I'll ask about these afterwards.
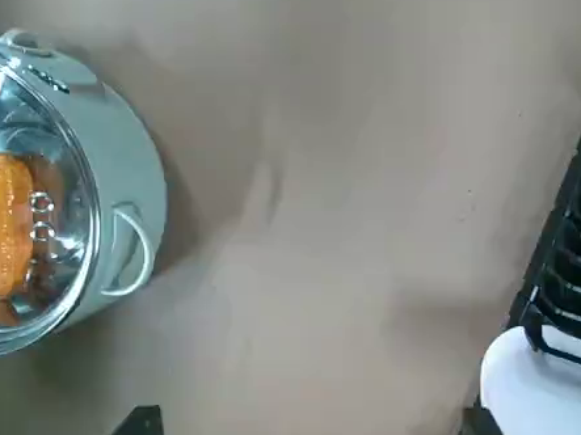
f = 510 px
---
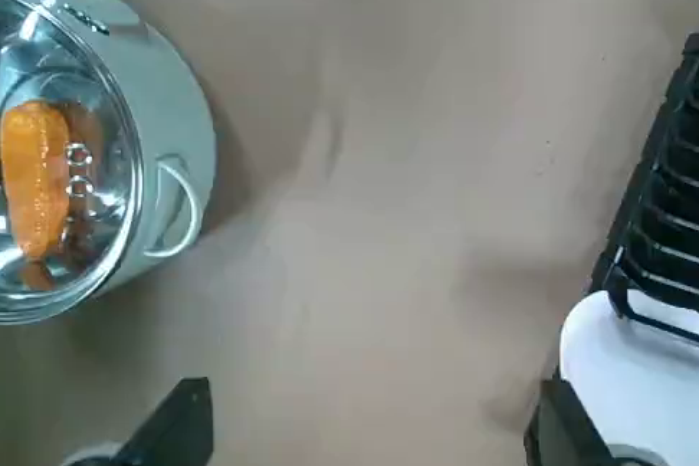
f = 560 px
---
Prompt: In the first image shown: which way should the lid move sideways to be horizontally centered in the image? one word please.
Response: right

